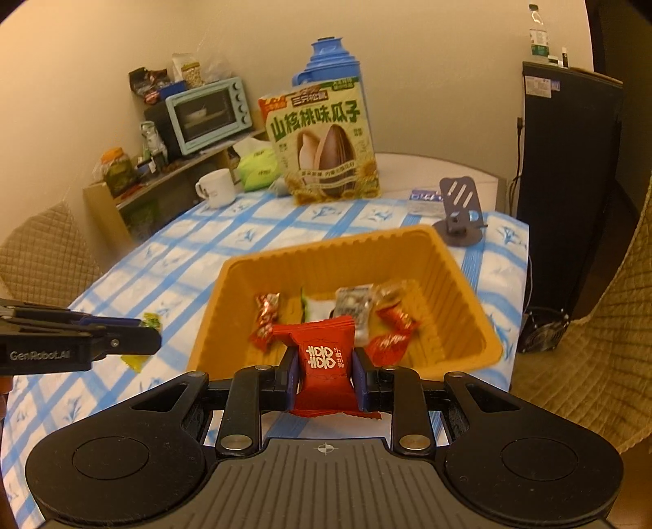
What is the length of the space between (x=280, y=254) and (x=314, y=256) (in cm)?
4.3

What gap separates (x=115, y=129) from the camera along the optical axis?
109.8 centimetres

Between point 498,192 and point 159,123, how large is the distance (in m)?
1.40

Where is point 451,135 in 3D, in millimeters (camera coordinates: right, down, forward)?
(483, -567, 1010)

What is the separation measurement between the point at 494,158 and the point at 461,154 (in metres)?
0.14

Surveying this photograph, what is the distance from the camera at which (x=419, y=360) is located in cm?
29.9

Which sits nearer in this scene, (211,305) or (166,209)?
(211,305)

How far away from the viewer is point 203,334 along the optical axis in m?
0.29

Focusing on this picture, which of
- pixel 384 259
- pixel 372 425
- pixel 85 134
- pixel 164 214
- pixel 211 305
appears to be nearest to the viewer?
pixel 372 425

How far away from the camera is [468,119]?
3.058 feet

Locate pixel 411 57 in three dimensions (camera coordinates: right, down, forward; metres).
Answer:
(0.322, -0.850, 0.888)

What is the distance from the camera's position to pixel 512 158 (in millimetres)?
919

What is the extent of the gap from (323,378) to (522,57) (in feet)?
3.87

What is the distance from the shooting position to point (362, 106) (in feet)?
1.62

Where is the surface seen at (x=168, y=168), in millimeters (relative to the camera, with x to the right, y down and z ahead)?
(-696, -498, 1145)

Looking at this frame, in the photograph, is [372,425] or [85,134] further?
[85,134]

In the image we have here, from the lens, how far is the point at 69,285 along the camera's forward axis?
3.053ft

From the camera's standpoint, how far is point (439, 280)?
0.33 metres

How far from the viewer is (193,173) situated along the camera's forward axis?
1458 millimetres

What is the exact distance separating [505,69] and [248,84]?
4.024ft

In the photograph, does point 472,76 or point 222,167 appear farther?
point 222,167

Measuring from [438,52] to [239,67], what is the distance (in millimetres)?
1018

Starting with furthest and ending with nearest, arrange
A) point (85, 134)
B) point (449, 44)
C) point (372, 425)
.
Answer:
point (85, 134), point (449, 44), point (372, 425)
